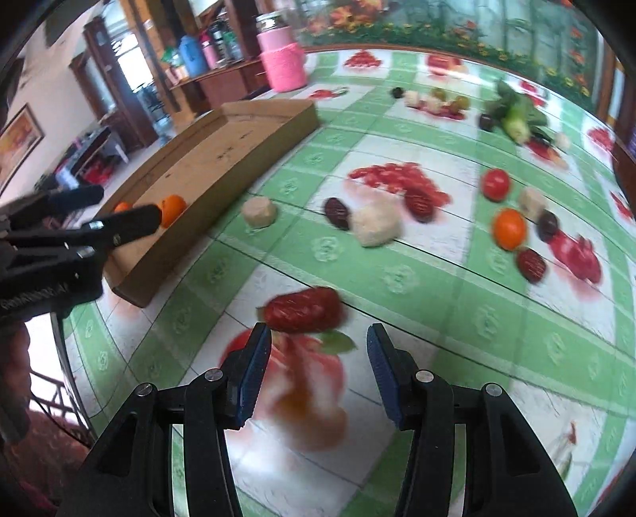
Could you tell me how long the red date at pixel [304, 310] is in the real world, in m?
0.046

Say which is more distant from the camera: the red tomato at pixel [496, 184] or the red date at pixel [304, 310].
red tomato

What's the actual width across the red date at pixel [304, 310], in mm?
23

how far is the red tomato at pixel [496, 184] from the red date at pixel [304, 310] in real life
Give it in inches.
7.3

